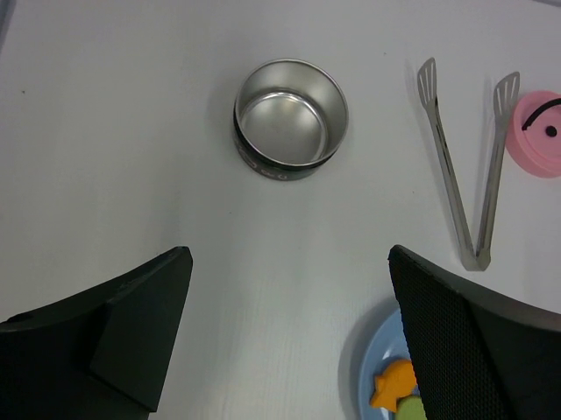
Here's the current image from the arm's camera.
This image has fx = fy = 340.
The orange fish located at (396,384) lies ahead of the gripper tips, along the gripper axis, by 0.010 m.
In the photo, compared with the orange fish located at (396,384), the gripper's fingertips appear higher.
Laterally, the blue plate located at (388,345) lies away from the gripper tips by 0.113 m right.
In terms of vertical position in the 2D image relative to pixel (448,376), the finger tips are further up.
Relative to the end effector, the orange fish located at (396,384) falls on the right.
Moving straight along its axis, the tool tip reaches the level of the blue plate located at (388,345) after 0.048 m.
